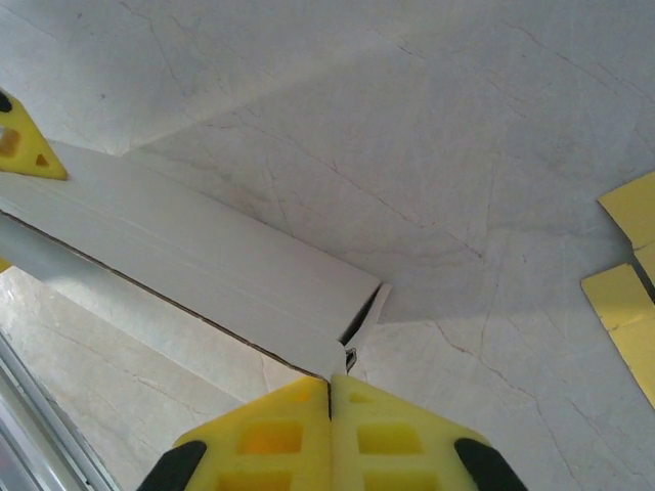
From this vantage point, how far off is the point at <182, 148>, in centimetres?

About 26.3 centimetres from the camera.

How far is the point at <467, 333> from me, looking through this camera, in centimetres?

Somewhere near 22.6 centimetres.

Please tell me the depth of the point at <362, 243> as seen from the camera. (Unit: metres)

About 0.238 metres from the camera.

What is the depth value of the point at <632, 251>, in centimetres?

About 20.9 centimetres.

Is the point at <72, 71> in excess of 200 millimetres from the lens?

Yes.

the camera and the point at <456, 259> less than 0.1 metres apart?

No.

